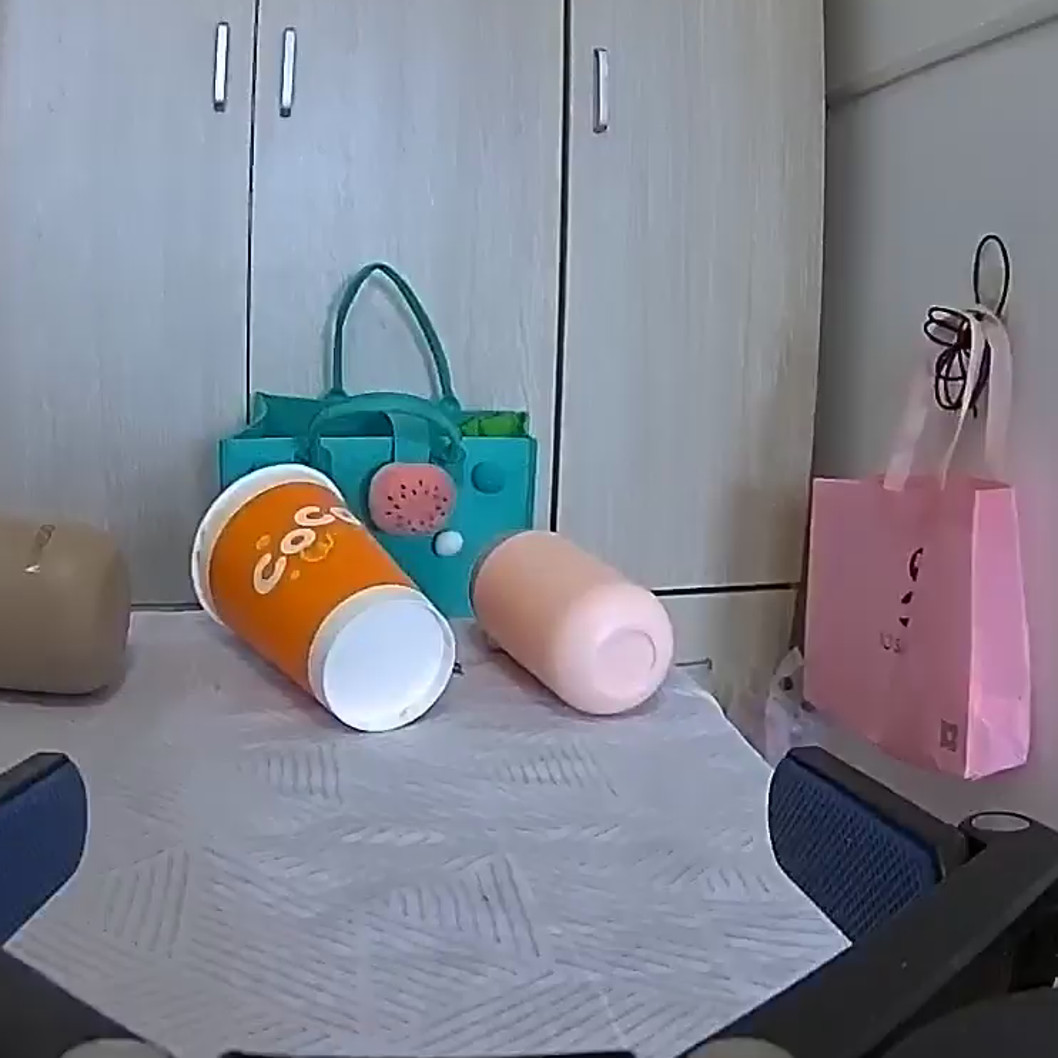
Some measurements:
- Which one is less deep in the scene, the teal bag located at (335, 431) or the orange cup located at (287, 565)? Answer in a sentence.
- I'd say the orange cup.
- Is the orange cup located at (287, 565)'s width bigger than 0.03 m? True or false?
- True.
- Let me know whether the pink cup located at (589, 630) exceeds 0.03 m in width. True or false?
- True.
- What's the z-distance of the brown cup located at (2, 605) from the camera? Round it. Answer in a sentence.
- Its depth is about 0.41 m.
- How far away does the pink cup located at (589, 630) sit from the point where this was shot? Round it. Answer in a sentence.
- That's 0.44 m.
